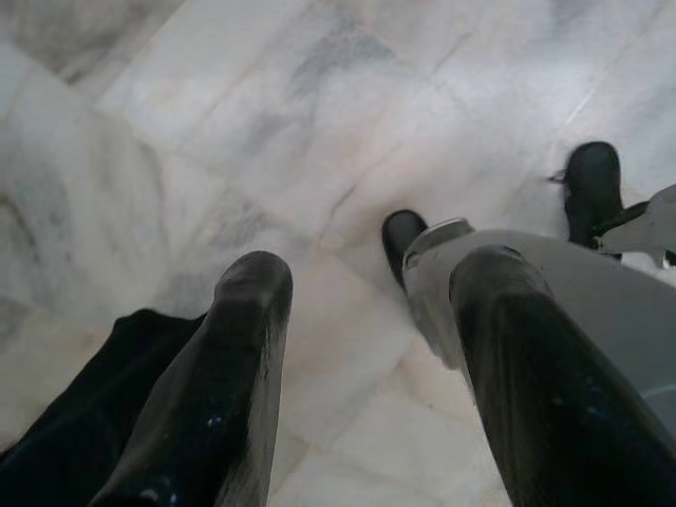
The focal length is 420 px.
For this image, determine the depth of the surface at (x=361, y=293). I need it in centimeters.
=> About 63.2cm.
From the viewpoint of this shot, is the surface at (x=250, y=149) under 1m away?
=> Yes.
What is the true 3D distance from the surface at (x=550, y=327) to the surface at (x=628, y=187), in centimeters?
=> About 64.5cm.
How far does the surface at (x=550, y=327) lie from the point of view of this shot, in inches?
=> About 2.6in.
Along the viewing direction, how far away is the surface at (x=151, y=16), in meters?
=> About 0.574m.
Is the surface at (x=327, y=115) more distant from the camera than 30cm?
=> Yes.
